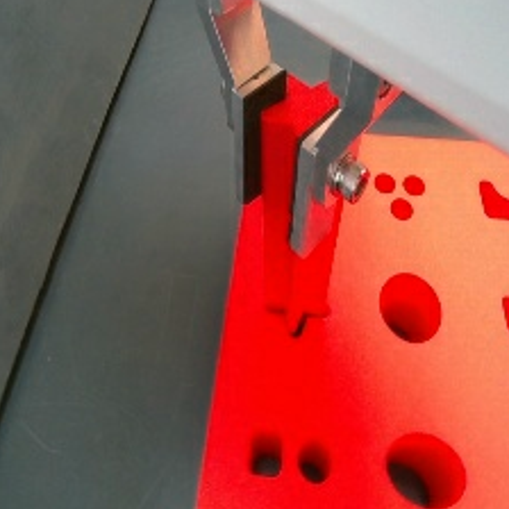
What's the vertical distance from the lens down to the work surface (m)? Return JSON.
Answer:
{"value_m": 0.234}
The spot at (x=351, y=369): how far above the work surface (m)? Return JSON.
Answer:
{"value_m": 0.049}
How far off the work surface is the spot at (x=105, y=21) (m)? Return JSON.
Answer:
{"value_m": 0.032}
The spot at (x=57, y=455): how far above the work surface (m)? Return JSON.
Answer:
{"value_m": 0.000}
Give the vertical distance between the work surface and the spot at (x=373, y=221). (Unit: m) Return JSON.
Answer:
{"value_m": 0.049}
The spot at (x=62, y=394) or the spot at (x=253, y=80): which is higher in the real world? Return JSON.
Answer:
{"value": "spot at (x=253, y=80)"}
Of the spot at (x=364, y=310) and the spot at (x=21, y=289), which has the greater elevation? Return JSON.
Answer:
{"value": "spot at (x=364, y=310)"}
